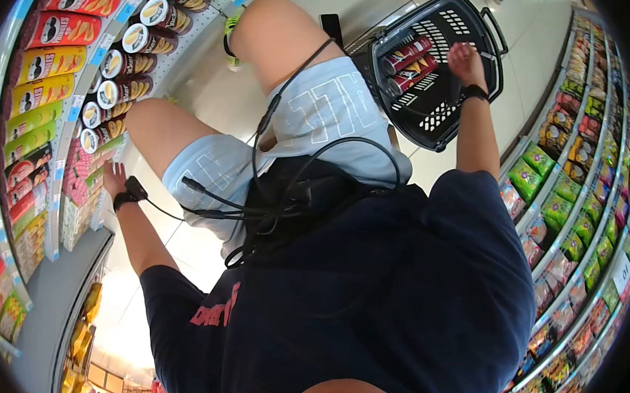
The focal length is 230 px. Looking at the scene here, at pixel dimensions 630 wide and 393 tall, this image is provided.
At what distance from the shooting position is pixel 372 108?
0.33 metres

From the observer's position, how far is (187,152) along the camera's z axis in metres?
0.33

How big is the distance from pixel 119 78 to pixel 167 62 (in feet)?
0.67

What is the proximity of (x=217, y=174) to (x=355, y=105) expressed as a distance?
247 millimetres

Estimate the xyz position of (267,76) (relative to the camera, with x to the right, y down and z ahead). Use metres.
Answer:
(-0.070, -0.180, 0.298)

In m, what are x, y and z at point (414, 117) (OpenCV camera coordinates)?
(0.350, -0.273, 0.700)

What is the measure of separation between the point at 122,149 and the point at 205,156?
2.132ft

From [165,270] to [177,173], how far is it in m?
0.18

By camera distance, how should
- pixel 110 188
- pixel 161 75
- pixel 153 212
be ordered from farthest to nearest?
pixel 153 212
pixel 161 75
pixel 110 188

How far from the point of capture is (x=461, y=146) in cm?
35.4

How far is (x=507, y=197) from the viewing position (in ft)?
3.75

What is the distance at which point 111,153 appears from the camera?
1.901 feet

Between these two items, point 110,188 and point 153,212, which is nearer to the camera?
point 110,188

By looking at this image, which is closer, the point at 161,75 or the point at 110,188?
the point at 110,188

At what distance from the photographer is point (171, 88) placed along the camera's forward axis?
2.125ft

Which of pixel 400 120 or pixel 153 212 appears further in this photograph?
pixel 153 212

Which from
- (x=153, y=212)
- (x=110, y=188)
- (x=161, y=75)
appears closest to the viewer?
(x=110, y=188)

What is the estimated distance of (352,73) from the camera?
299 mm

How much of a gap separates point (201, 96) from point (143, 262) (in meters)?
0.63

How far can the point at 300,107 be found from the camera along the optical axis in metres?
0.31

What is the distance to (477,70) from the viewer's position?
13.74 inches

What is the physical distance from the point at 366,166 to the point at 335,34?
26.32 inches

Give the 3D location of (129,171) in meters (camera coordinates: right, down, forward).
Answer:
(-0.790, -0.104, 0.720)
